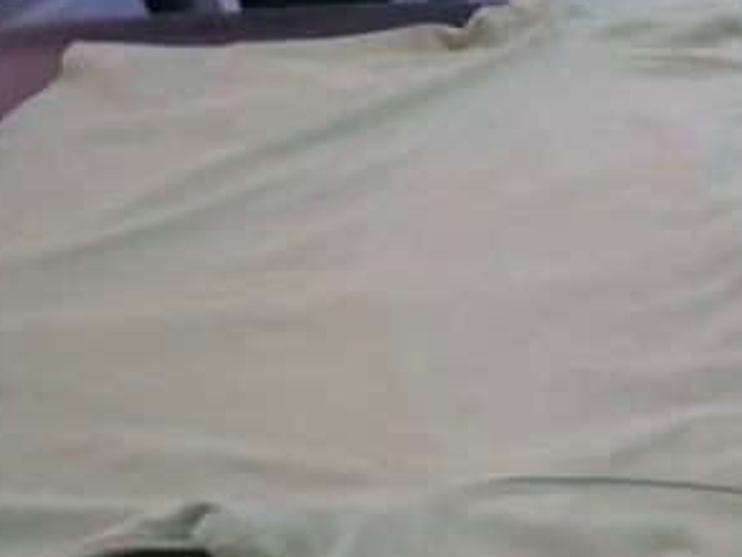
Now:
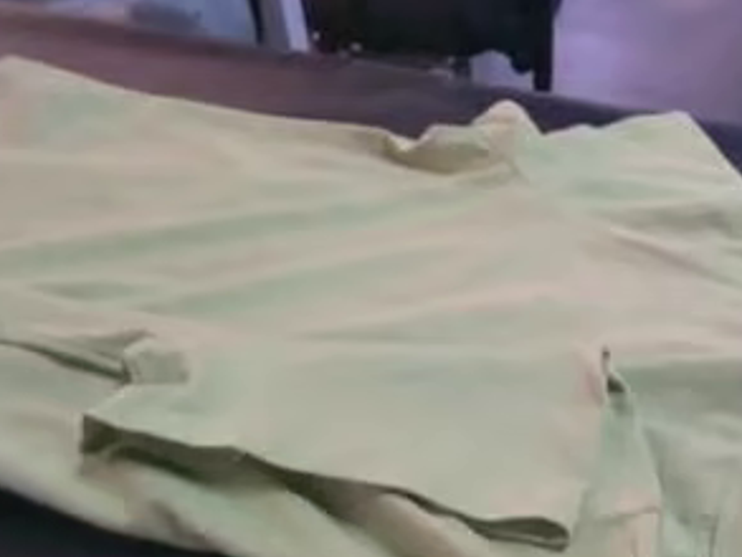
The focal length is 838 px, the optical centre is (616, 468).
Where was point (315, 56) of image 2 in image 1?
out of view
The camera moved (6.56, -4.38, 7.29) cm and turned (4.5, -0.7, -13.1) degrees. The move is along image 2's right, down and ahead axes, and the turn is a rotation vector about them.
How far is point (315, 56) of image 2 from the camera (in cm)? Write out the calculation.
Match in image 1: out of view, so can't triangulate
Depth ~ 60.7 cm
